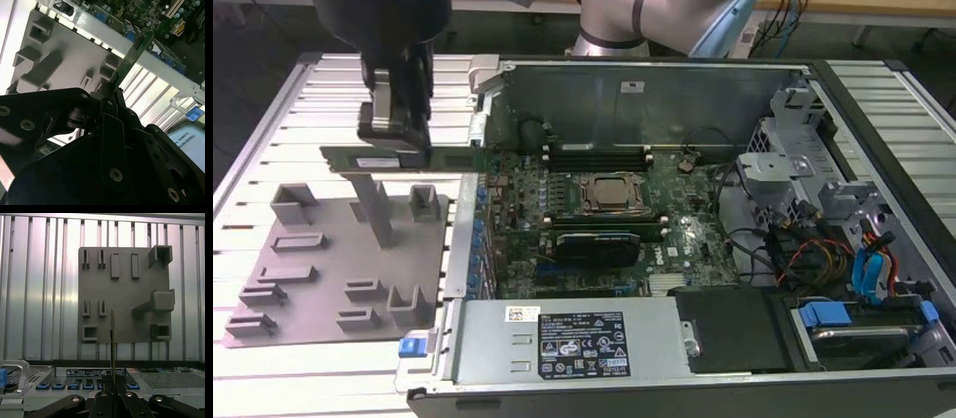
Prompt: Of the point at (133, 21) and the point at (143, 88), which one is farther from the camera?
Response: The point at (143, 88).

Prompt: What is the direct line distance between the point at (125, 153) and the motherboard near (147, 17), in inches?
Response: 11.2 inches.

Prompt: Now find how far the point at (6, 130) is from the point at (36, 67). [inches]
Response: 9.4 inches.

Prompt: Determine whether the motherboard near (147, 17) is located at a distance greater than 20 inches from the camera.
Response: No.

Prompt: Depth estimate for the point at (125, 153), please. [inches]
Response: 3.1 inches.

